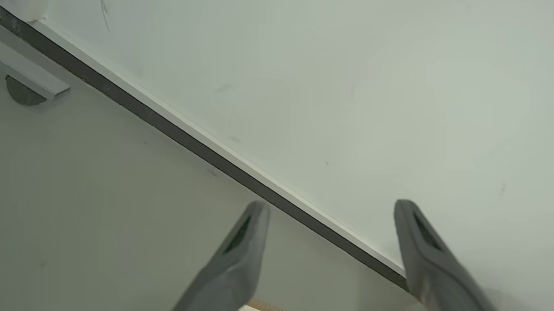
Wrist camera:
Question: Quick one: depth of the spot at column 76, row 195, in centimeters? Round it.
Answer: Estimated at 58 cm.

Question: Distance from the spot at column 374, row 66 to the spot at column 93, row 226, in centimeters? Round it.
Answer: Roughly 58 cm in a straight line.

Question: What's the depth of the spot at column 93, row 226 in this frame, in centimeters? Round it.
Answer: 56 cm, roughly.

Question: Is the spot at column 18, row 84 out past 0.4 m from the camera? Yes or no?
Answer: Yes

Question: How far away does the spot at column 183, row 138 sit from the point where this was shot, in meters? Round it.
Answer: Approximately 0.79 m.

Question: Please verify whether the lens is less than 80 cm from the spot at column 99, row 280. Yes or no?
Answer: Yes

